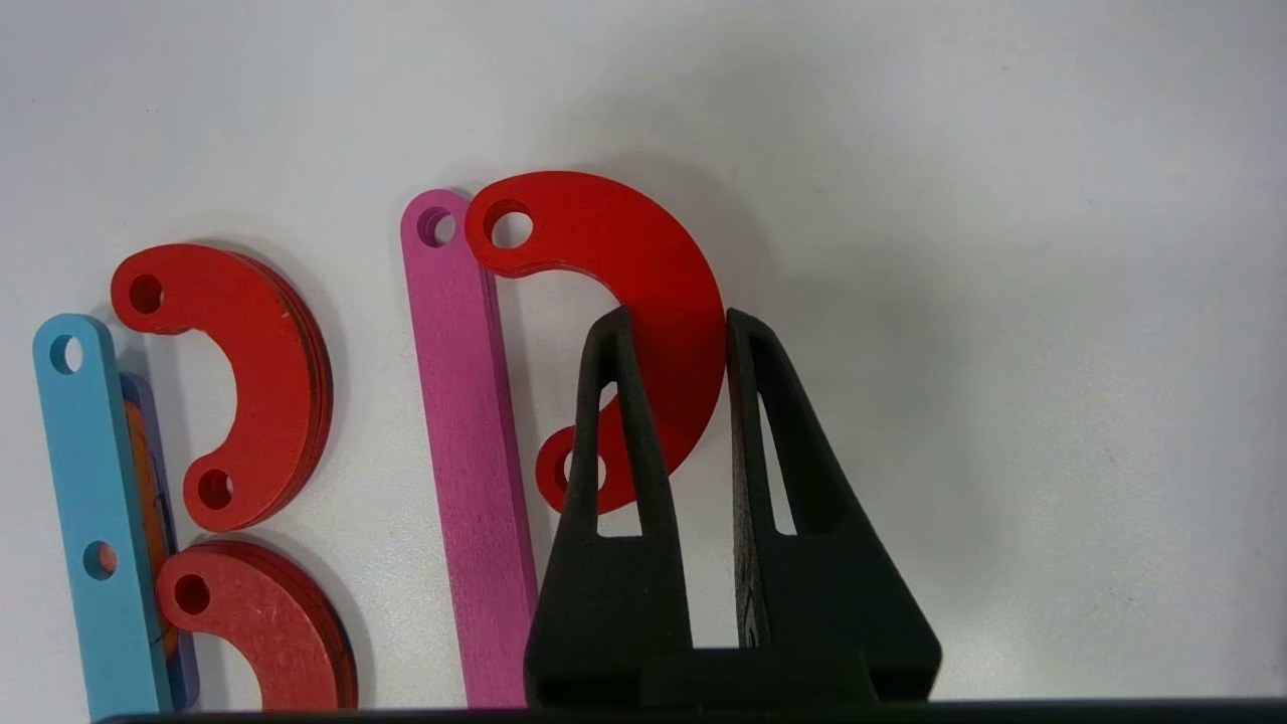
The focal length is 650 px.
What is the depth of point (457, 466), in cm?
14.2
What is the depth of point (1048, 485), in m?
0.126
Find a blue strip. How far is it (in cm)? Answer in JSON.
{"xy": [95, 523], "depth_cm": 15.3}
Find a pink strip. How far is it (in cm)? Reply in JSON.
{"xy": [468, 431], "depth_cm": 14.1}
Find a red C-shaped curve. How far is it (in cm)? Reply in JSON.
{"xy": [644, 272], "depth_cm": 12.4}
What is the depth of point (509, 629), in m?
0.140
